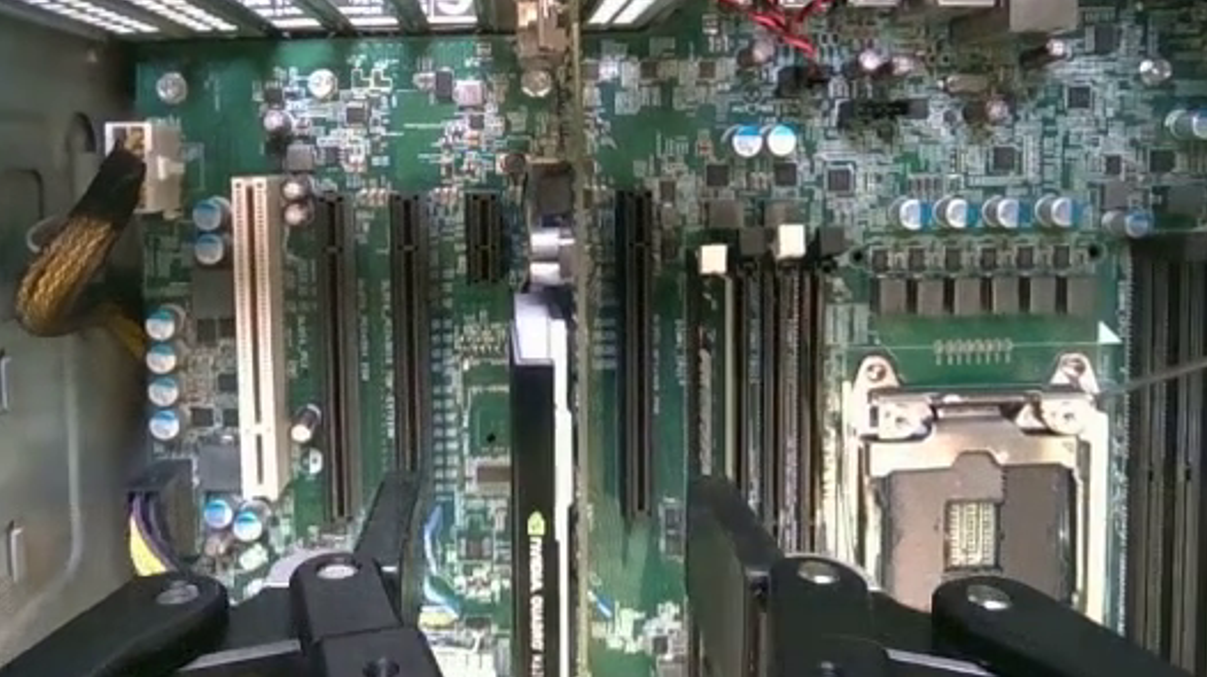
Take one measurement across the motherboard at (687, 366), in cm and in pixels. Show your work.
True size ≈ 27.6 cm
Endpoints: (151, 417), (1151, 322)
Apparent size = √((1151 - 151)² + (417 - 322)²) = 1005 px
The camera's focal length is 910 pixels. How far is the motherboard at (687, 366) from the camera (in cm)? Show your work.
Depth = focal length · true size / apparent size = 910 · 27.6 / 1005 = 25.0 cm
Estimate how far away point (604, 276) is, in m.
0.25
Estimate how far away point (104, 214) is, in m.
0.19
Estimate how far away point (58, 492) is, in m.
0.21
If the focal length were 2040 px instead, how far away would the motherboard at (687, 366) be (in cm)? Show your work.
Depth = focal length · true size / apparent size = 2040 · 27.6 / 1005 = 56.0 cm
